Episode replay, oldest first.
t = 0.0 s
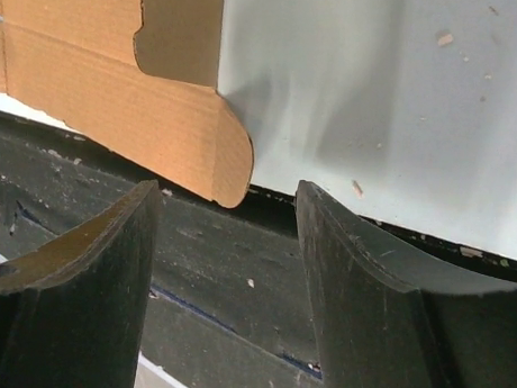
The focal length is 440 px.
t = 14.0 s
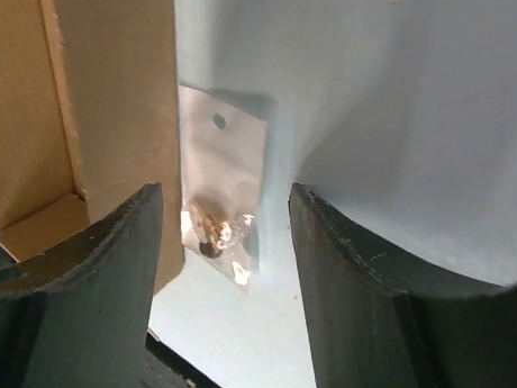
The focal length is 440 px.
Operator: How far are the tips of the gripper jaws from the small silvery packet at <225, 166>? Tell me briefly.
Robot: Around 2.3cm to the small silvery packet at <225, 166>.
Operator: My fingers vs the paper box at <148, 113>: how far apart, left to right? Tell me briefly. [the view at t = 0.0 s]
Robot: Probably 3.8cm left.
